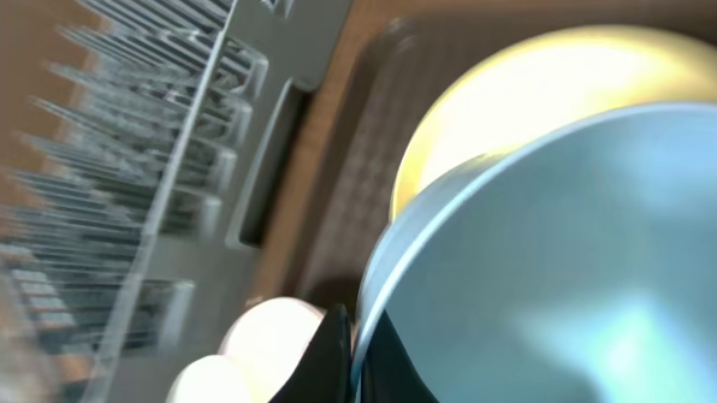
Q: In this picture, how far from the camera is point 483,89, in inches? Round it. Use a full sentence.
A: Looking through the camera, point 483,89 is about 9 inches away.
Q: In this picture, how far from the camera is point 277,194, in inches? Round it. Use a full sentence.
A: Looking through the camera, point 277,194 is about 14 inches away.
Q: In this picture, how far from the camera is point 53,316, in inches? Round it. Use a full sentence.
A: Looking through the camera, point 53,316 is about 16 inches away.
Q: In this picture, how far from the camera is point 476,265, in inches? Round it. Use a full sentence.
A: Looking through the camera, point 476,265 is about 5 inches away.
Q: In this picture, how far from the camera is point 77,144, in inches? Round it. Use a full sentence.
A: Looking through the camera, point 77,144 is about 23 inches away.
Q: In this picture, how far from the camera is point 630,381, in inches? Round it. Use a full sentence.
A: Looking through the camera, point 630,381 is about 5 inches away.
